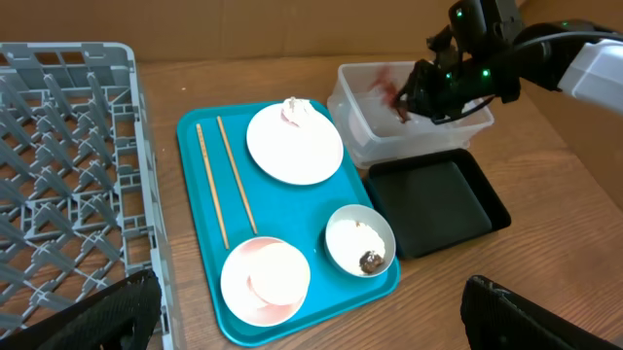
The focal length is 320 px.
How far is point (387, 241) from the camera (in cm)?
52.8
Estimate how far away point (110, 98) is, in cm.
55.2
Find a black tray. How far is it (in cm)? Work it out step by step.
Location: (431, 192)
Edges: (422, 156), (453, 245)
Apparent size = √((453 − 422)² + (245 − 156)²) = 94 px
Actual size ≈ 18.7 cm
Depth = focal length × actual size / apparent size = 320 × 18.7 / 94 = 63.7 cm
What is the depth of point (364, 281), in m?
0.52
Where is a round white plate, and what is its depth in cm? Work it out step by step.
Location: (297, 152)
Edges: (246, 135), (342, 155)
Apparent size = √((342 − 246)² + (155 − 135)²) = 98 px
Actual size ≈ 18.6 cm
Depth = focal length × actual size / apparent size = 320 × 18.6 / 98 = 60.7 cm
